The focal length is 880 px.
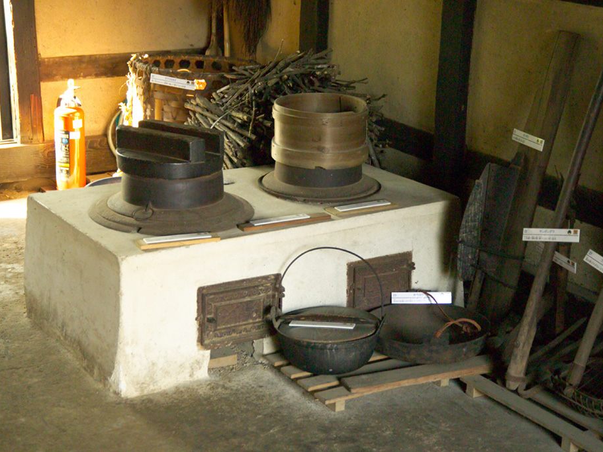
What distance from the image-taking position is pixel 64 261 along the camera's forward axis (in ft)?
14.2

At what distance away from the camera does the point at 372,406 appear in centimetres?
404

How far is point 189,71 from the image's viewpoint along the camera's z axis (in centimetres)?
595

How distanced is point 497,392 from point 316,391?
836 mm

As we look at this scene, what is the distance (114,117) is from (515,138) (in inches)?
154

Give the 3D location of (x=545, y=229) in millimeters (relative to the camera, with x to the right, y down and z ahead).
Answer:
(1099, 18, 3965)

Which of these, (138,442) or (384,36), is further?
(384,36)

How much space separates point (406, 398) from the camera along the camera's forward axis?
4.12m

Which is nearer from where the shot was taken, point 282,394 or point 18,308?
point 282,394

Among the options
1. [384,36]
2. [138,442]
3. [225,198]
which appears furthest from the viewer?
[384,36]

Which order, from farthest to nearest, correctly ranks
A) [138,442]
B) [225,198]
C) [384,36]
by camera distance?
[384,36], [225,198], [138,442]

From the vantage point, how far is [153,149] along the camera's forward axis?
4.29 metres

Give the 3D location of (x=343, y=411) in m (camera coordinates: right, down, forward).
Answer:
(0.19, 0.84, 3.99)

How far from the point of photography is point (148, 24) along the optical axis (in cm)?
724

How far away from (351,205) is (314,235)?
326 millimetres

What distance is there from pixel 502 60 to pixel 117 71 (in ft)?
11.7

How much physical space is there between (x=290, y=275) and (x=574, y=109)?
1645mm

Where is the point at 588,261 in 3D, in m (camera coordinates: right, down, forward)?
(1.24, 0.15, 3.81)

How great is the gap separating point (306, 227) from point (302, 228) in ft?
0.08

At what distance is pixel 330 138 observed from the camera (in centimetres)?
460

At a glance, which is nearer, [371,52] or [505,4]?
[505,4]

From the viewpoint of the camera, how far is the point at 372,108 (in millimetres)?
5451

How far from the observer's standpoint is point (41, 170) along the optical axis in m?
7.12
